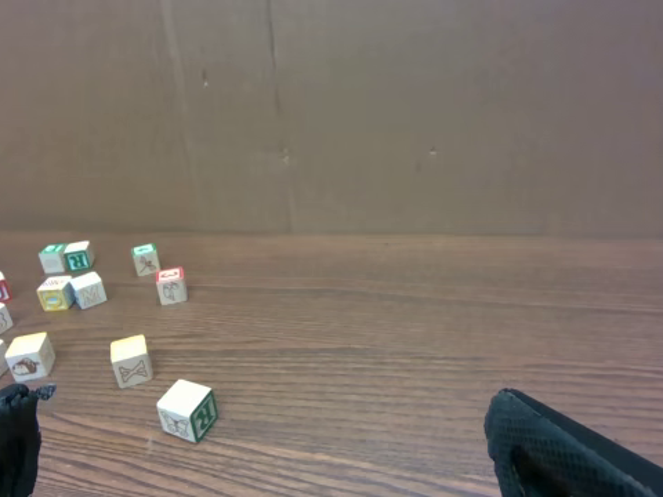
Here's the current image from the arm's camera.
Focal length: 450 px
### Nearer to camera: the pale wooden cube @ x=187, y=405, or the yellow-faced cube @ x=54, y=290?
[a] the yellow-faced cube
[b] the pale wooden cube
[b] the pale wooden cube

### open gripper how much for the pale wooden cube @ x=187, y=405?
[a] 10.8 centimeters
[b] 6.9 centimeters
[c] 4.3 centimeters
[c] 4.3 centimeters

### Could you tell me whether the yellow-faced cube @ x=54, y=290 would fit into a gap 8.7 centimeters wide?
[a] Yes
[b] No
[a] Yes

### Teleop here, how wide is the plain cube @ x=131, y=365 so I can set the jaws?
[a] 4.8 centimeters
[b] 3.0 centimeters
[b] 3.0 centimeters

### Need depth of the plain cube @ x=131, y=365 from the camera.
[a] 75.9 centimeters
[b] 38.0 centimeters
[b] 38.0 centimeters

